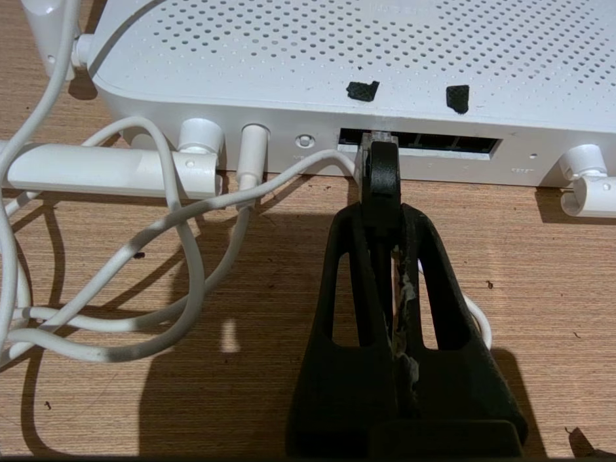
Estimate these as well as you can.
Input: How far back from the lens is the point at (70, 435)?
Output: 11 cm
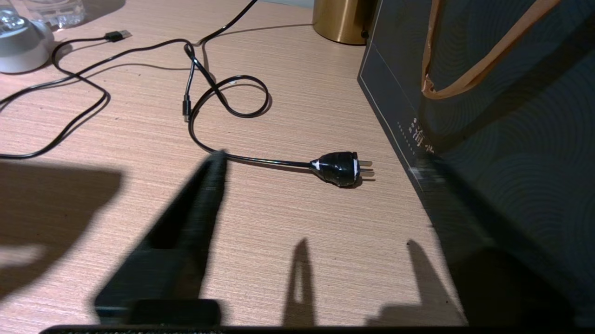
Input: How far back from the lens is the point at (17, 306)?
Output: 20 cm
